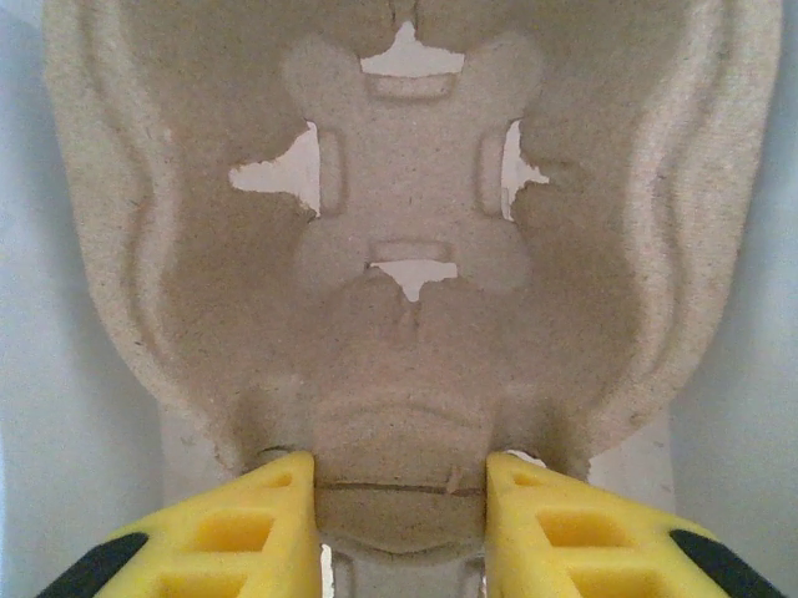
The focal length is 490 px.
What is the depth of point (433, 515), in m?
0.09
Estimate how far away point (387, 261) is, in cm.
11.8
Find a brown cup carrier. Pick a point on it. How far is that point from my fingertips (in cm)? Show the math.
Where the fingertips would meet: pixel (406, 478), depth ≈ 9.3 cm
Brown cup carrier: pixel (253, 305), depth ≈ 10.1 cm
Forward = object depth - fingertip depth = 10.1 - 9.3 = 0.8 cm
Right of the fingertips ≈ -3.2 cm
Down from the fingertips ≈ -3.3 cm
Straight-line distance = √(forward² + right² + down²) = √(0.8² + (-3.2)² + (-3.3)²) = 4.7 cm
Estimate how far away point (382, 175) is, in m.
0.11
